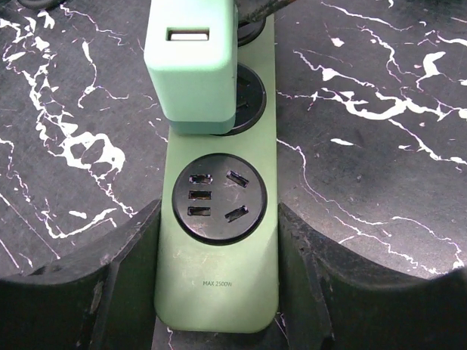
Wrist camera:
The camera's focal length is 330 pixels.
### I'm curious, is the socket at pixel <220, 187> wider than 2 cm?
Yep.

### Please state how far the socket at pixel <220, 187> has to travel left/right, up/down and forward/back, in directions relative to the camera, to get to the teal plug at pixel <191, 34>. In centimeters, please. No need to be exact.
left 1, up 5, back 3

